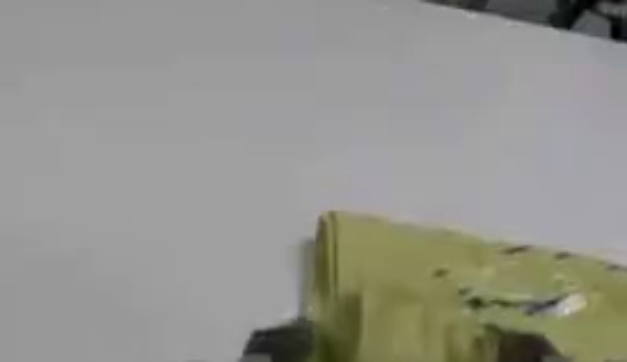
In this picture, how far from the camera is point x=390, y=101?
Options: 0.257 meters | 0.420 meters
0.420 meters
Estimate the camera's range to point x=229, y=289.
Options: 0.257 meters | 0.132 meters | 0.035 meters | 0.068 meters
0.257 meters
Of point x=227, y=321 and point x=559, y=129, is the latter farther from the camera?
Options: No | Yes
Yes
Find the difference in distance from the camera, point x=573, y=131 versus point x=518, y=182.
Options: 0.108 meters | 0.067 meters
0.067 meters
Please give distance of point x=518, y=182 from point x=227, y=321.
Options: 0.091 meters | 0.180 meters
0.180 meters
Find the depth of point x=580, y=195.
Options: 0.364 meters | 1.524 meters | 0.178 meters | 0.745 meters
0.364 meters
